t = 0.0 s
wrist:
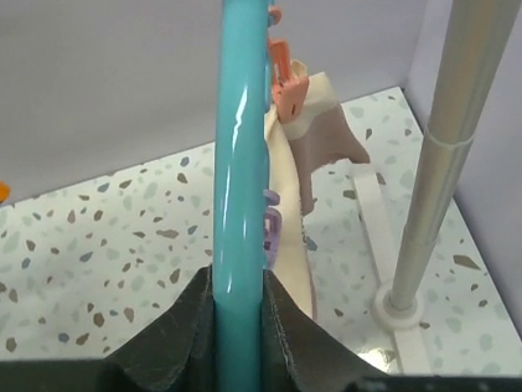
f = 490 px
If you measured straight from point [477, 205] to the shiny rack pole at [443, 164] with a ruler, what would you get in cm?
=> About 38.5 cm, straight-line.
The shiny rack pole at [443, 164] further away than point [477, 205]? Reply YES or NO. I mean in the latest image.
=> NO.
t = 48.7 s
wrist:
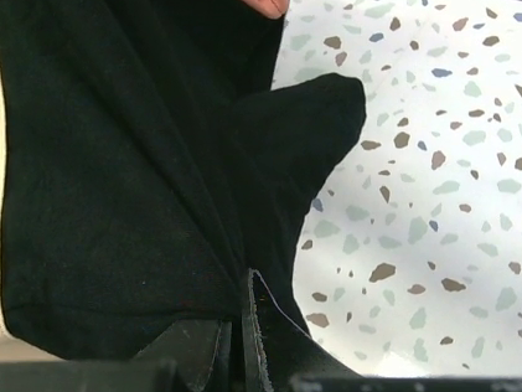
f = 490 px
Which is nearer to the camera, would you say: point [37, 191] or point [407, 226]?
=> Point [37, 191] is closer.
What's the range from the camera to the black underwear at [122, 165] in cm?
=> Maybe 14.0 cm.
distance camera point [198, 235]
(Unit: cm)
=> Maybe 13.7 cm.
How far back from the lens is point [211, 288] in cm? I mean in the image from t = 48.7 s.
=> Close to 12.5 cm.
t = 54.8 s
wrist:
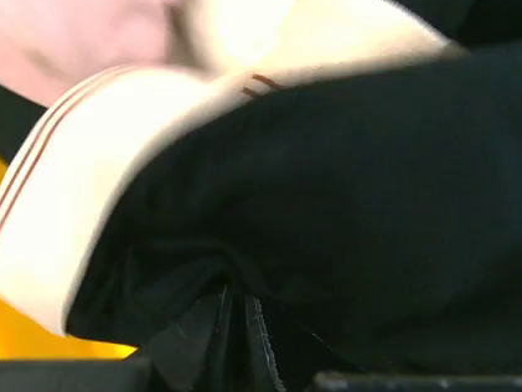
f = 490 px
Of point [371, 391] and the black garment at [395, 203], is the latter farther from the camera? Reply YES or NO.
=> YES.
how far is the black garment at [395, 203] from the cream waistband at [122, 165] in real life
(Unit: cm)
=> Around 6.8 cm.
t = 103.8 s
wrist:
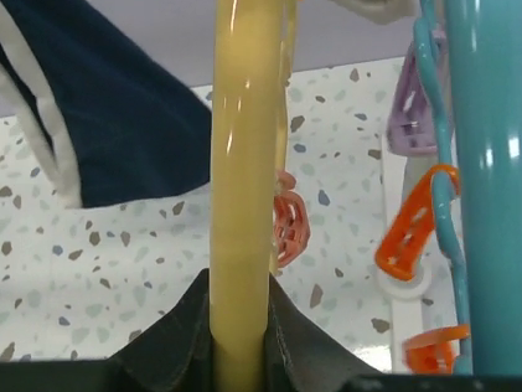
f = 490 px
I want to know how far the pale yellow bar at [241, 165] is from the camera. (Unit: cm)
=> It's about 9.3 cm away.
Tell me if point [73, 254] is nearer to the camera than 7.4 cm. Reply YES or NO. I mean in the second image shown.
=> NO.
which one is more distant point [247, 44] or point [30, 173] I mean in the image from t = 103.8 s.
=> Point [30, 173] is the more distant one.
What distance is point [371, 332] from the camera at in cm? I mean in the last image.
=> Around 51.3 cm.
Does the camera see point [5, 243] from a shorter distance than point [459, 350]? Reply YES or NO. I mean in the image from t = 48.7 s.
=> YES.
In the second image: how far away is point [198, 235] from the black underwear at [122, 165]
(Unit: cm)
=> Just about 3.0 cm.
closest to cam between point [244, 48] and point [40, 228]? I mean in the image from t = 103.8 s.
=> Point [244, 48] is the nearer one.
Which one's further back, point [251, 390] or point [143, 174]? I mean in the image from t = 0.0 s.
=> Point [143, 174] is further.
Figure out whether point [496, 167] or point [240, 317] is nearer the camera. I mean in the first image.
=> That would be point [240, 317].
